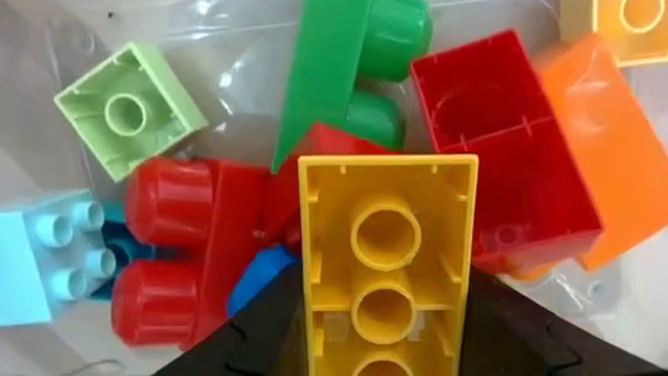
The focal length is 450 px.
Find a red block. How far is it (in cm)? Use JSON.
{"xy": [490, 121], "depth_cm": 12.9}
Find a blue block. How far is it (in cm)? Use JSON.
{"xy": [40, 258], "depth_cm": 12.2}
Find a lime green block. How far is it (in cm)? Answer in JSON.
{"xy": [129, 108], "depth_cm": 14.4}
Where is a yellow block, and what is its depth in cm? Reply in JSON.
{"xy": [386, 203], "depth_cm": 8.2}
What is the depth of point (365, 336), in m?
0.086
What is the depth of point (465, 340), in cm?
8.8
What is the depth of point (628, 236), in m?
0.136
